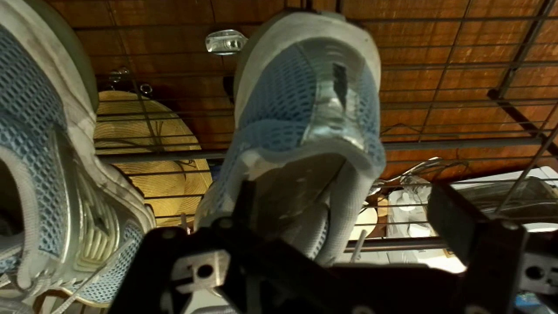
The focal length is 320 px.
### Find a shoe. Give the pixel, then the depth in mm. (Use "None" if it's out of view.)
column 301, row 126, 130 millimeters

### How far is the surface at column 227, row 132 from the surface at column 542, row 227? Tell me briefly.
About 645 millimeters apart.

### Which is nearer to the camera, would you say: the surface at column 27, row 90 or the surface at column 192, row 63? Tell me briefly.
The surface at column 27, row 90 is closer to the camera.

